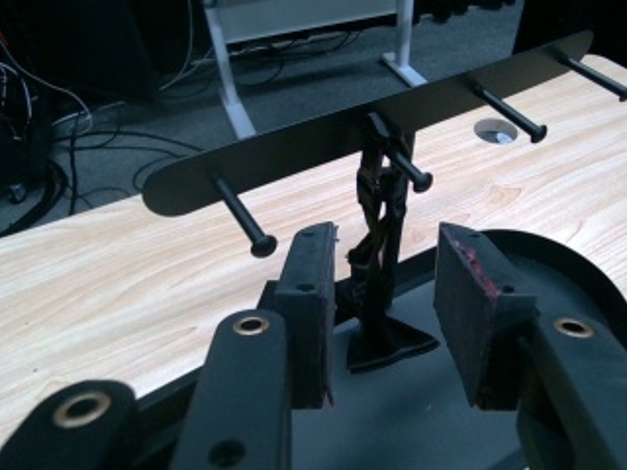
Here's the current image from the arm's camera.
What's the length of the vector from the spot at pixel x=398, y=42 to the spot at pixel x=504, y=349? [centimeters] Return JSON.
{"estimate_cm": 186.7}
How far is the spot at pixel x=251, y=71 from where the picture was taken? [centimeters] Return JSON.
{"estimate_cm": 190.5}
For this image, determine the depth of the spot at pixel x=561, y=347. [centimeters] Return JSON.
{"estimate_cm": 6.1}
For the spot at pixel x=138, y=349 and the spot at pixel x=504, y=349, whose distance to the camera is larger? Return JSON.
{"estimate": "spot at pixel x=138, y=349"}
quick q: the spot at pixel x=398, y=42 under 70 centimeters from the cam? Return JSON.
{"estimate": false}
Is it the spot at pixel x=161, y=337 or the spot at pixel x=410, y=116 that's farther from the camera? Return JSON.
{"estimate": "spot at pixel x=161, y=337"}
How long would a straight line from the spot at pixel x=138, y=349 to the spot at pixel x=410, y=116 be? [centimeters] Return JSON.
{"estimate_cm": 26.1}
